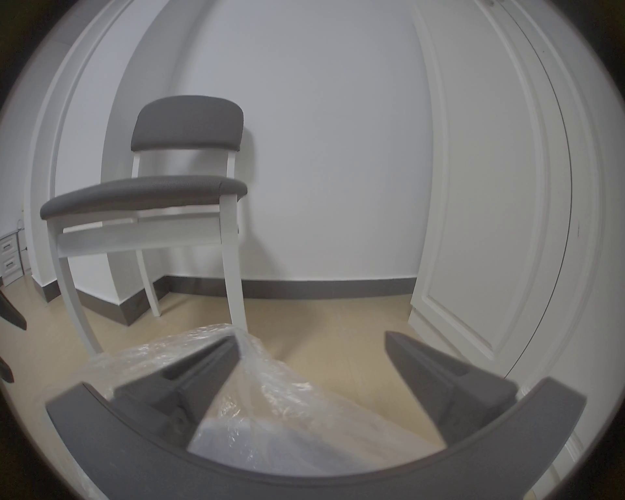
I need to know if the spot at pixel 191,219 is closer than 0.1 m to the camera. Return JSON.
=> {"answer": false}
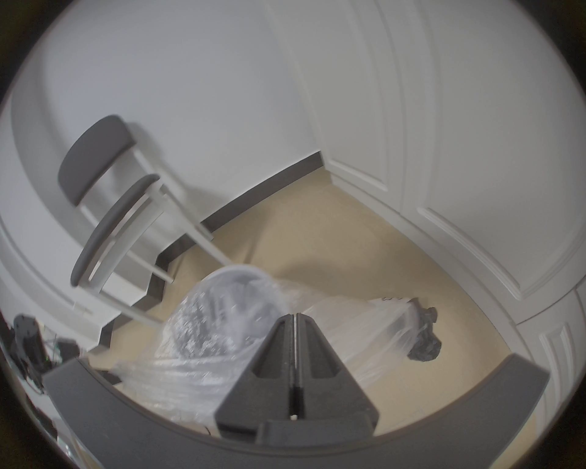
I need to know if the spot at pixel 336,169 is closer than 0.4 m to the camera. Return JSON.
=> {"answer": false}
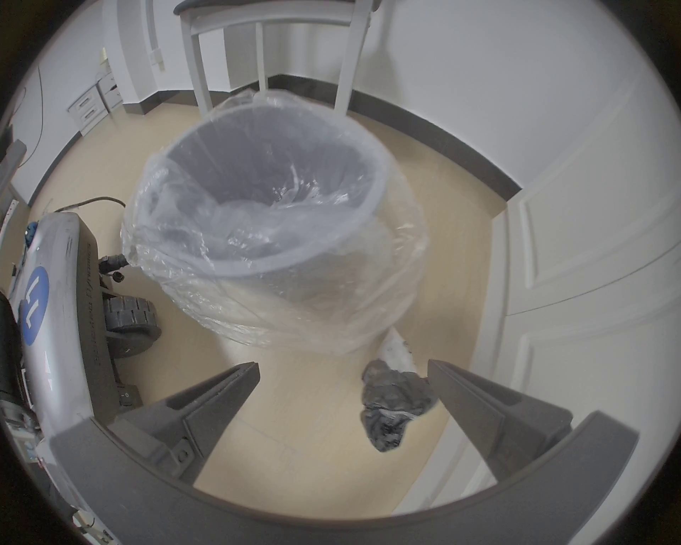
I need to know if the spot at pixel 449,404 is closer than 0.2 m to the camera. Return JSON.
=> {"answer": true}
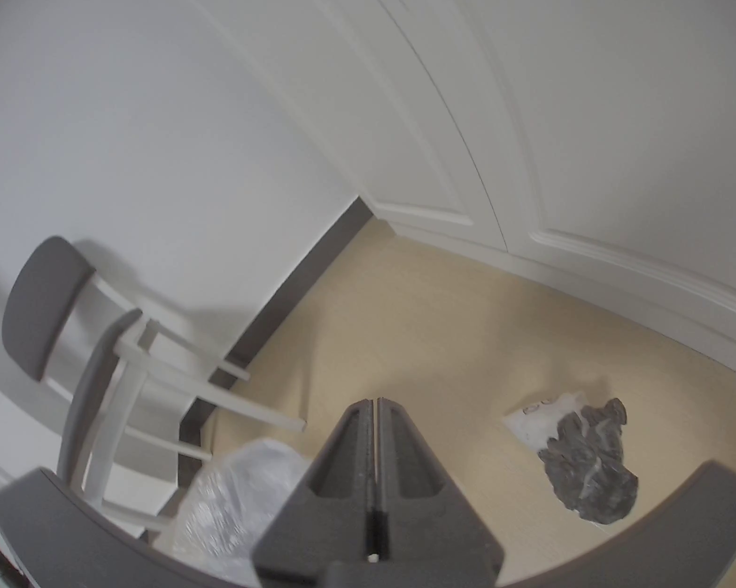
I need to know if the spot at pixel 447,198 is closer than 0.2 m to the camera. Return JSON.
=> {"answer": false}
